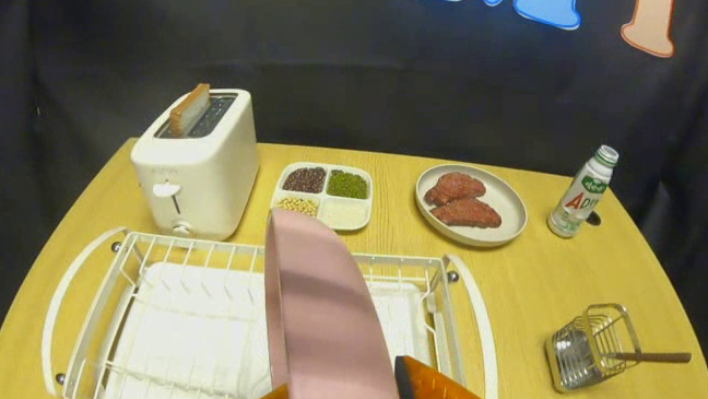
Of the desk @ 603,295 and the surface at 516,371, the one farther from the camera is the desk @ 603,295.
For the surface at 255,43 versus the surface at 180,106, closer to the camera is the surface at 180,106.
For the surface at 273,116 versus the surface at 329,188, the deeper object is the surface at 273,116.
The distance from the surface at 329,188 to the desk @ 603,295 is 509 mm.
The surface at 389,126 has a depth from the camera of 757 mm.
